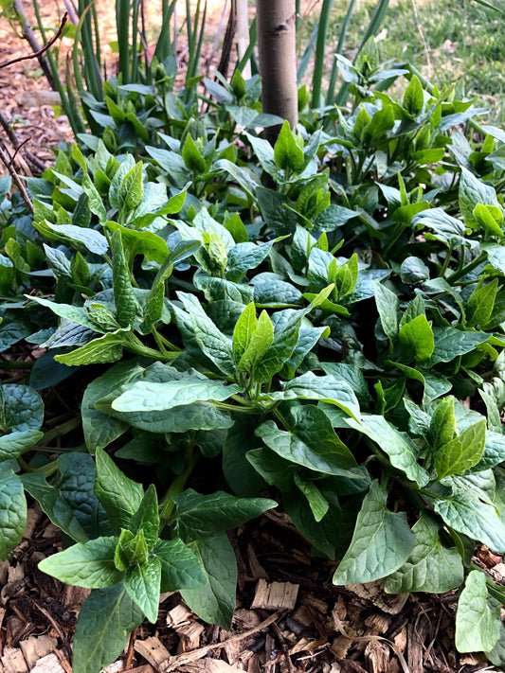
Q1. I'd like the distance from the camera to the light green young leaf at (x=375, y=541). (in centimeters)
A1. Approximately 55.1 cm.

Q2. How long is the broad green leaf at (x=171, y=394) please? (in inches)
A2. Around 2.9 in long.

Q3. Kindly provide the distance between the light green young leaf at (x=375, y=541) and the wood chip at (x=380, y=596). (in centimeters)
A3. It comes to 8.2 cm.

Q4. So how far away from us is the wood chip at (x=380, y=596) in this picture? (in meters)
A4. The wood chip at (x=380, y=596) sits about 0.611 m away.

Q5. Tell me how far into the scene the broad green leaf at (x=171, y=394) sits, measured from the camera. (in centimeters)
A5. Close to 48.8 cm.

